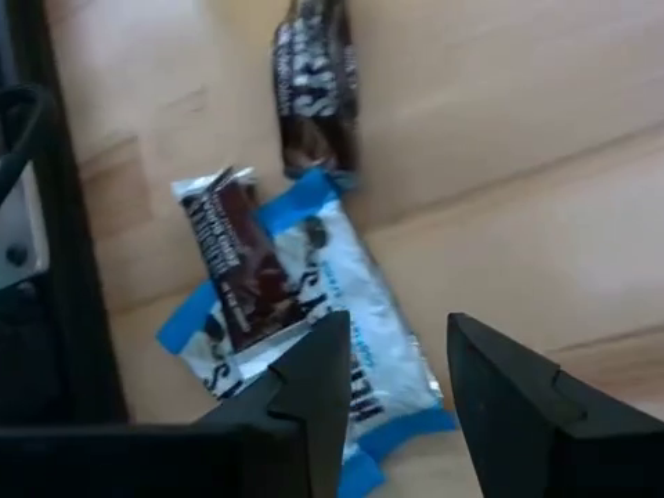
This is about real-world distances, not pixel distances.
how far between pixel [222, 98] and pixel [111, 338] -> They're about 4.2 inches apart.
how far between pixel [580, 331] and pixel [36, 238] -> They're about 7.6 inches apart.
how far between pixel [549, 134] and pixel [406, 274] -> They're about 2.5 inches apart.
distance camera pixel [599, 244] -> The depth is 5.0 inches.
